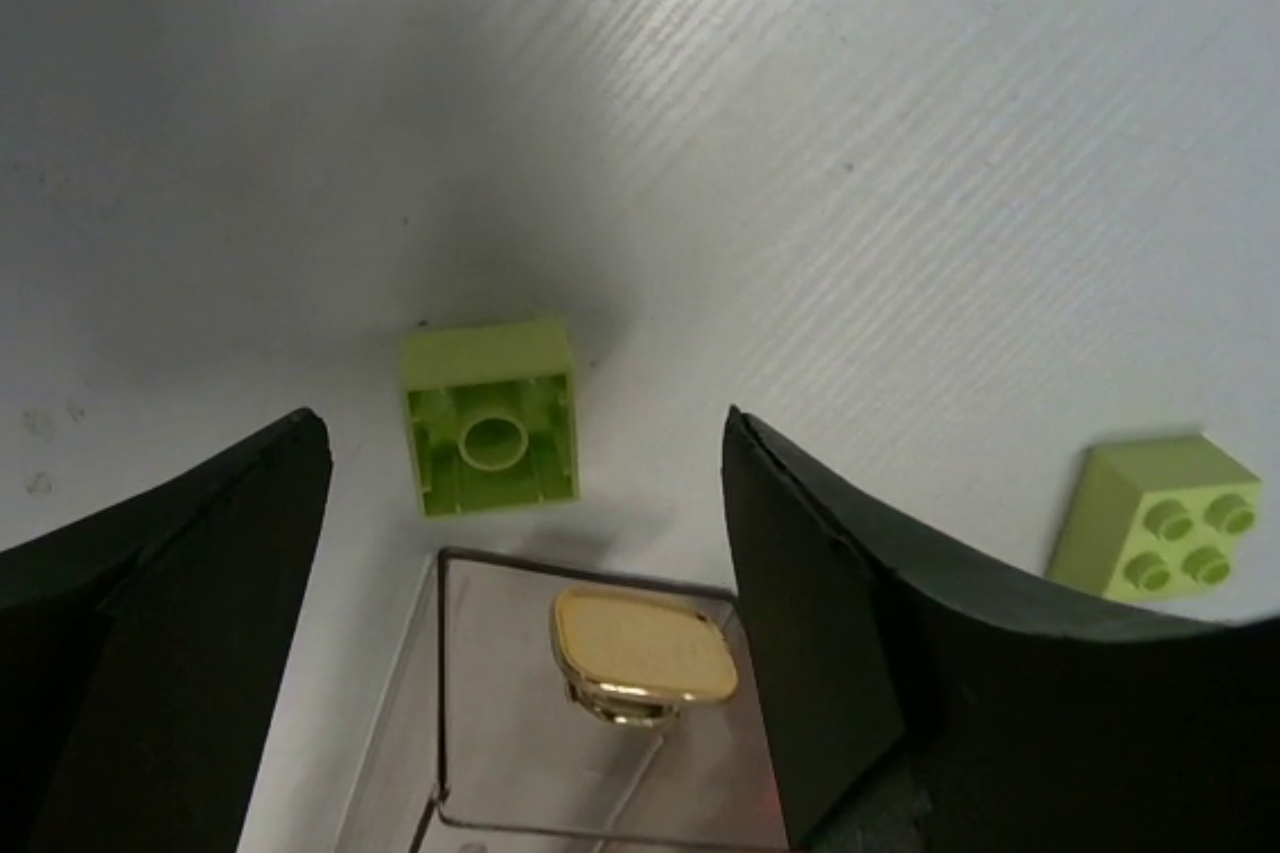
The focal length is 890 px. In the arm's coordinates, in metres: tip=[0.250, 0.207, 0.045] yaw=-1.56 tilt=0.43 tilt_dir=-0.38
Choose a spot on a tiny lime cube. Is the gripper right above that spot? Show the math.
Tiny lime cube: at (486, 391)
Where the gripper would land: (510, 373)
Gap right in the image: about -0.005 m
Gap up in the image: about -0.004 m
Image right, in the arm's axes = (cos(yaw), sin(yaw)) = (cos(-1.56), sin(-1.56)) = (0.011, -1.000)
Image up, in the arm's axes = (-sin(yaw), cos(yaw)) = (1.000, 0.011)
Move = gap right * image right + gap up * image up = -0.005 * (0.011, -1.000) + (-0.004) * (1.000, 0.011) = (-0.004, 0.005) m
New position = tip + move = (0.250, 0.207) + (-0.004, 0.005) = (0.246, 0.212) m
Distance to move = sqrt((-0.004)^2 + 0.005^2) = 0.006 m
Lined up (within 0.02 m)? 0.006 < 0.02, so yes
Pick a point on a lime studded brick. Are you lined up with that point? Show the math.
Lime studded brick: at (1163, 506)
Where the gripper would land: (510, 373)
Gap right in the image: about 0.151 m
Gap up in the image: about -0.047 m
Image right, in the arm's axes = (cos(yaw), sin(yaw)) = (cos(-1.56), sin(-1.56)) = (0.011, -1.000)
Image up, in the arm's axes = (-sin(yaw), cos(yaw)) = (1.000, 0.011)
Move = gap right * image right + gap up * image up = 0.151 * (0.011, -1.000) + (-0.047) * (1.000, 0.011) = (-0.045, -0.152) m
New position = tip + move = (0.250, 0.207) + (-0.045, -0.152) = (0.205, 0.055) m
Distance to move = sqrt((-0.045)^2 + (-0.152)^2) = 0.159 m
Lined up (within 0.02 m)? 0.159 >= 0.02, so no
